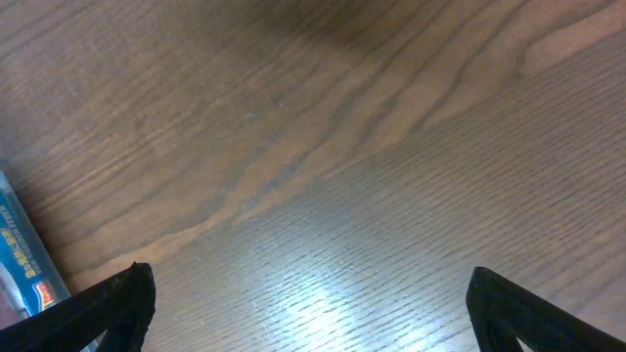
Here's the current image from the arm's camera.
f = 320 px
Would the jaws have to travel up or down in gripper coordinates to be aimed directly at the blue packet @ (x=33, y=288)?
You'd move down.

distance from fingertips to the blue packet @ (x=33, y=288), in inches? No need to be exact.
10 inches from the fingertips.

